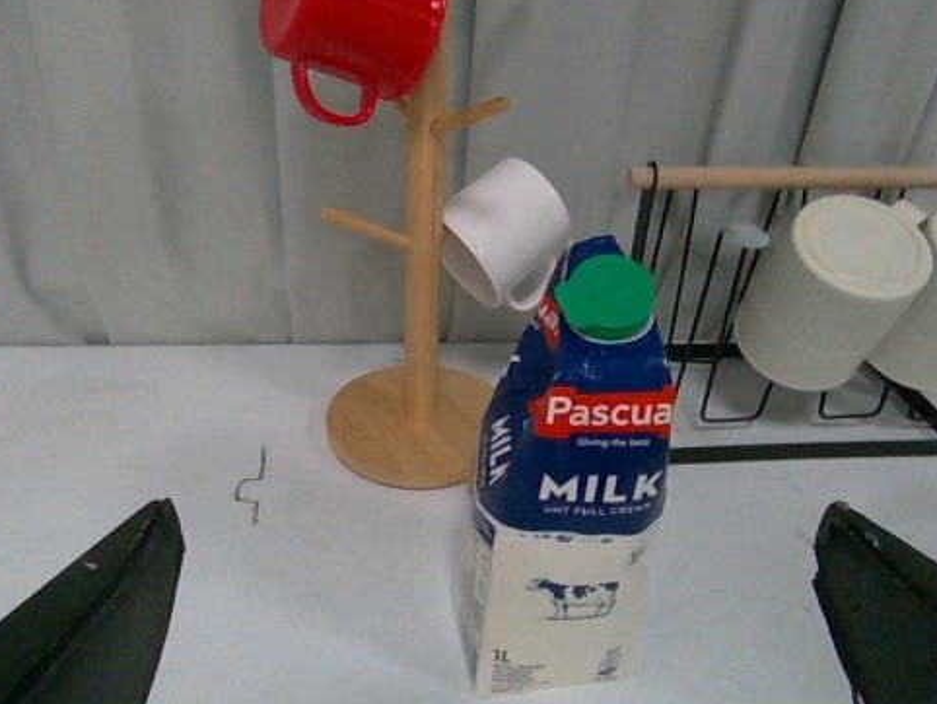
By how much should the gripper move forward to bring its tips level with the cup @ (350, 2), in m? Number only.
0.296
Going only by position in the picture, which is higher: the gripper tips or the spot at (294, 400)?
The spot at (294, 400)
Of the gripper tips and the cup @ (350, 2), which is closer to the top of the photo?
The cup @ (350, 2)
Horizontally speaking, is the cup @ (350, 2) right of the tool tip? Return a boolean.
False
